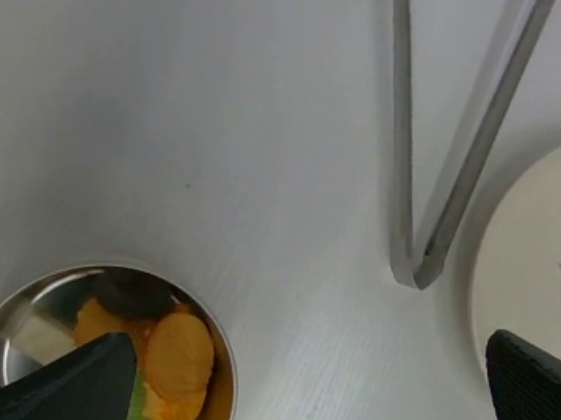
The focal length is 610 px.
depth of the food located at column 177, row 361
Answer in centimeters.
28.3 centimeters
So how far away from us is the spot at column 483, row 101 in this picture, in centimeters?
37.8 centimeters
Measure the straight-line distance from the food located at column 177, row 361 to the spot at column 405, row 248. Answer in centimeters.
15.4 centimeters
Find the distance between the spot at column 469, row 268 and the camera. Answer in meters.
0.374 meters
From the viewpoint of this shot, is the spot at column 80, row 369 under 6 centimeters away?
No
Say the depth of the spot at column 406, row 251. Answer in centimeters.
36.3 centimeters
